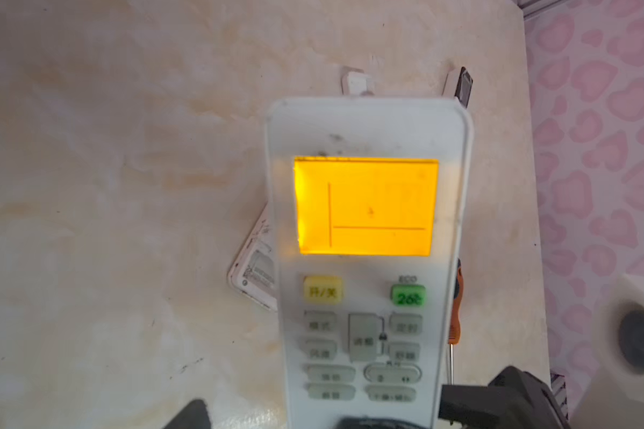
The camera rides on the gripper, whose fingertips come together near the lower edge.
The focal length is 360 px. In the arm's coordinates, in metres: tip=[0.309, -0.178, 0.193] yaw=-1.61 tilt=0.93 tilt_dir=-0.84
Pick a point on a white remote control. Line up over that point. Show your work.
White remote control: pixel (365, 157)
Spot straight below the gripper: (141, 330)
Offset right in the image ≈ -0.005 m, after correcting for the viewing angle (in raw pixels, the point is right of the landing spot)
Offset up in the image ≈ 0.064 m
Image right, in the arm's axes = (cos(yaw), sin(yaw)) = (cos(-1.61), sin(-1.61)) = (-0.039, -0.999)
Image up, in the arm's axes = (-sin(yaw), cos(yaw)) = (0.999, -0.039)
Move = offset right × image right + offset up × image up = -0.005 × (-0.039, -0.999) + 0.064 × (0.999, -0.039) = (0.064, 0.002) m
Target = tip + move = (0.309, -0.178) + (0.064, 0.002) = (0.373, -0.176) m
Length of the move = √(0.064² + 0.002²) = 0.064 m
Lined up to begin with (within 0.02 m)? 0.064 ≥ 0.02, so no
